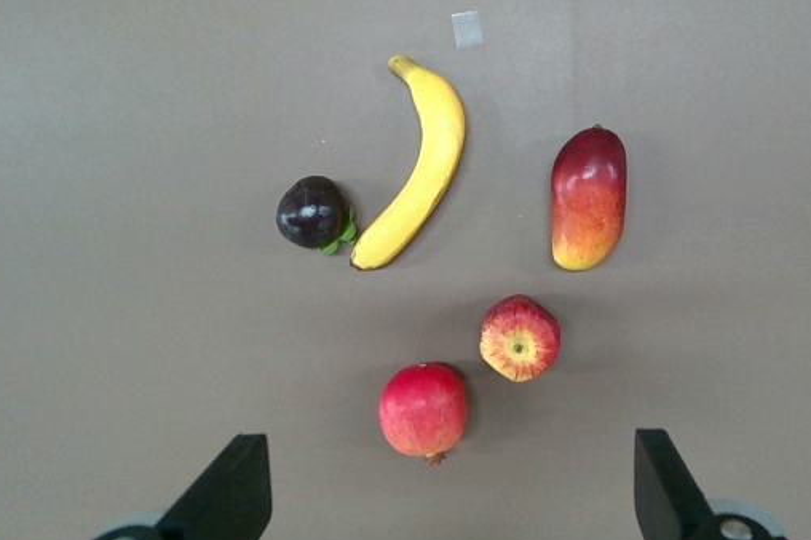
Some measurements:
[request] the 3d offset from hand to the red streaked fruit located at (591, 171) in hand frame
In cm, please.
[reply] right by 8.7 / up by 6.5 / forward by 34.0
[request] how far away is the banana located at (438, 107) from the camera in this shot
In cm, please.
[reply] 52.6
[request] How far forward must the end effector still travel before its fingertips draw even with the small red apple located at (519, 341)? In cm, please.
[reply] 34.1
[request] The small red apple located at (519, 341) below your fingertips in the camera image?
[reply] no
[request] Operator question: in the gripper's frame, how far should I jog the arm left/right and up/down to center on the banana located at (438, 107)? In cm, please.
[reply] left by 3.9 / up by 11.8
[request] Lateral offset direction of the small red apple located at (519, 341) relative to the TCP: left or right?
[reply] right
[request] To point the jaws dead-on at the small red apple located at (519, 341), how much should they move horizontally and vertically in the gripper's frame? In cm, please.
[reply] right by 3.0 / down by 7.5
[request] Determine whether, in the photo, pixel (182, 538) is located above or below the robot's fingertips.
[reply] below
